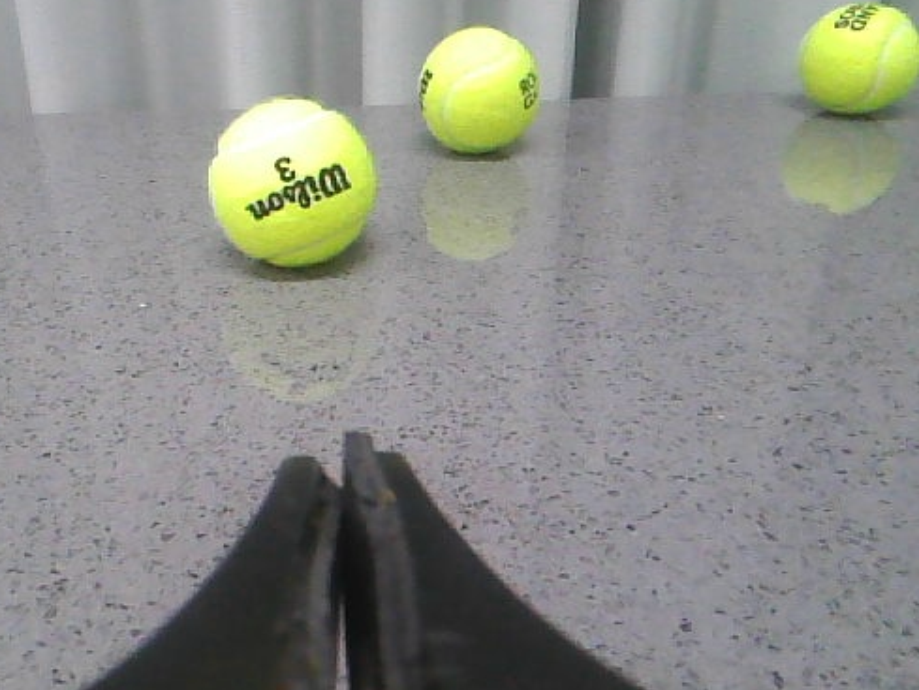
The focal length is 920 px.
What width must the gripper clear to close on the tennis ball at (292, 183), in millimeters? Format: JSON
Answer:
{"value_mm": 65}
